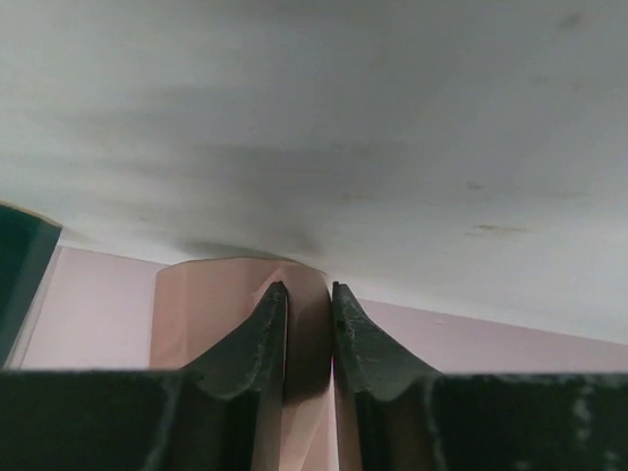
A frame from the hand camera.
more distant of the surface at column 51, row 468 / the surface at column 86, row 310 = The surface at column 86, row 310.
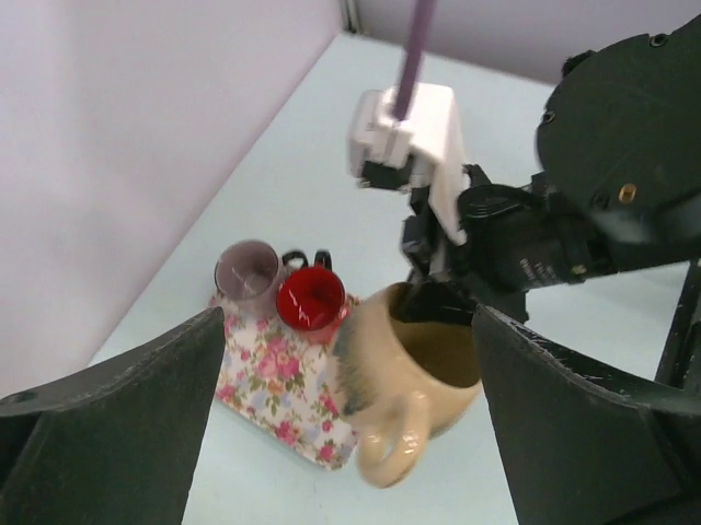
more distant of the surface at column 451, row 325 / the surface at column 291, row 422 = The surface at column 291, row 422.
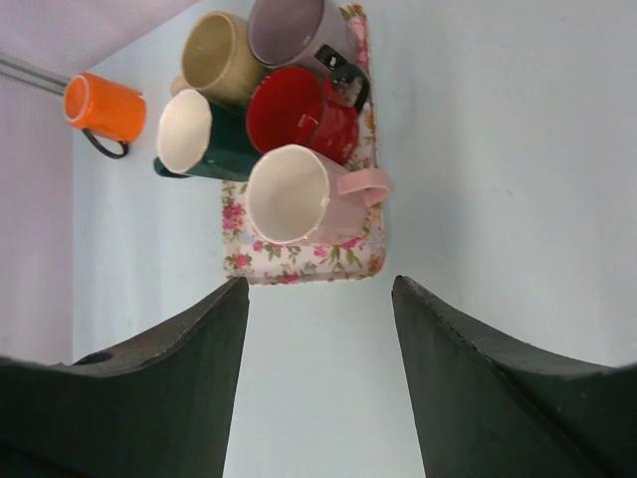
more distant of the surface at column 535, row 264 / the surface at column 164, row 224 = The surface at column 164, row 224.
